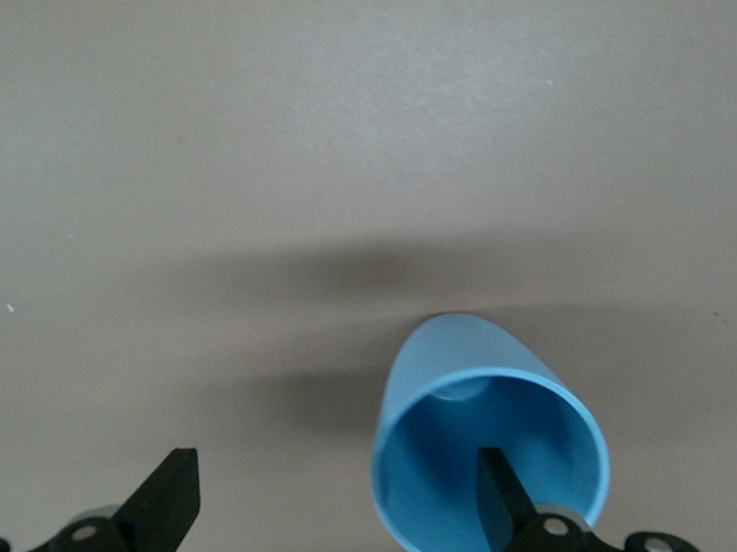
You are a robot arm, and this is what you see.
the spot at pixel [467, 297] observed depth: 23.8 cm
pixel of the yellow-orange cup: No yellow-orange cup visible
camera range to the spot at pixel [691, 223]: 22.3 cm
measured distance the spot at pixel [580, 112] to the cup located at [444, 457]: 16.9 cm
